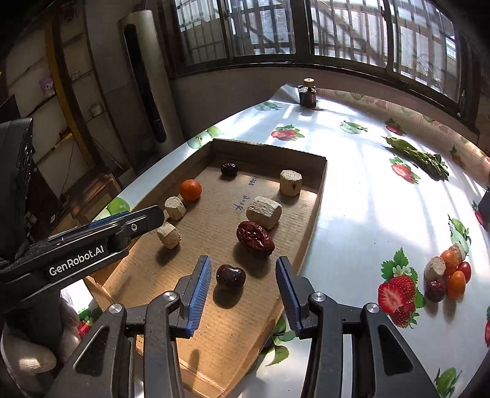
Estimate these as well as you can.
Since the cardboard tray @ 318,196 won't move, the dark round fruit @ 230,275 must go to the right in the image to meet it.
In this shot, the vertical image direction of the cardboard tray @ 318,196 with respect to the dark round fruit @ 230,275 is up.
